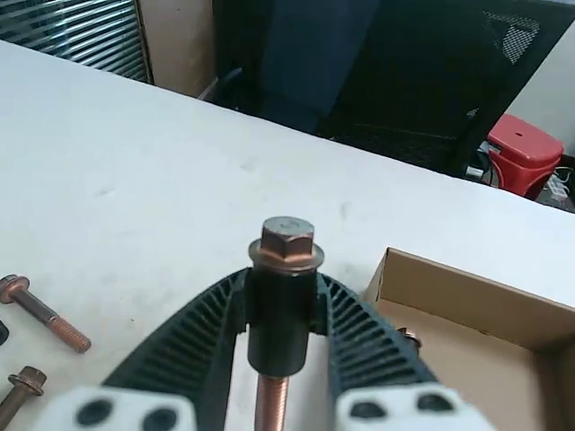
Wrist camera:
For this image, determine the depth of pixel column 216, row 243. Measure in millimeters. About 349 mm
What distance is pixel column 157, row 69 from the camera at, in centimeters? About 141.9 cm
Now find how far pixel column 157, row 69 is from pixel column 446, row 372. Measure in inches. About 55.7 in
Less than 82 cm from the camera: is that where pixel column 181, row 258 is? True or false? True
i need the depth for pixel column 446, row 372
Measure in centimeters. About 29.8 cm
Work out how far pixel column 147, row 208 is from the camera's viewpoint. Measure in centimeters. About 36.8 cm
